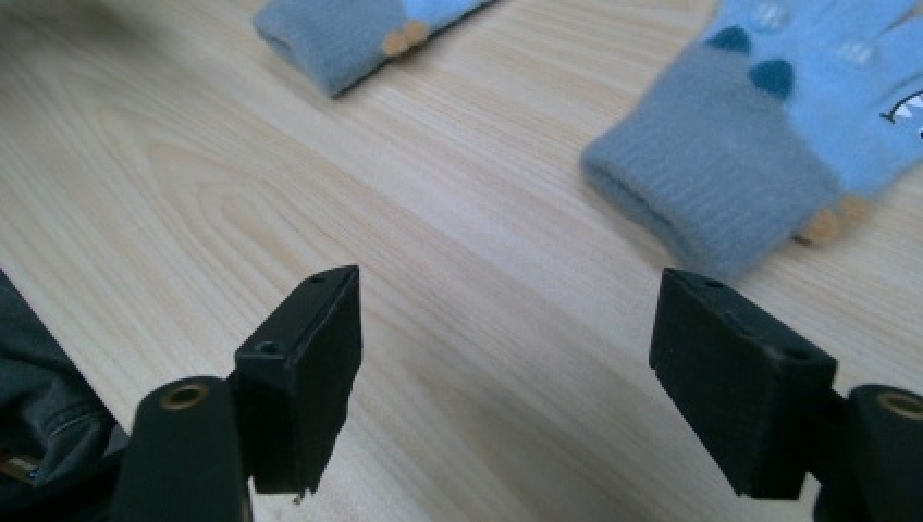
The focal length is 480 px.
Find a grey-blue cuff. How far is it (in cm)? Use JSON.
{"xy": [706, 168], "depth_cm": 12.9}
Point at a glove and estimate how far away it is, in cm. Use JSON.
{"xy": [338, 38], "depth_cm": 18.0}
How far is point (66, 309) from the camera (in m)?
0.163
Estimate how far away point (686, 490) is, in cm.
10.9
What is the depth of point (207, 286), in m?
0.158
